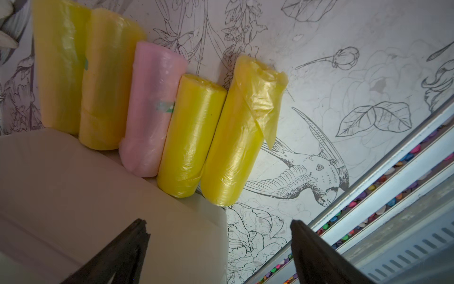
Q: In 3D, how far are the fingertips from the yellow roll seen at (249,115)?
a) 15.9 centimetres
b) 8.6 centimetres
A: b
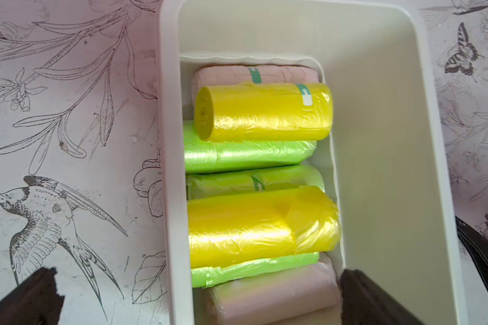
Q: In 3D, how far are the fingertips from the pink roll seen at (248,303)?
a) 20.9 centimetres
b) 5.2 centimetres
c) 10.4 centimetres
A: a
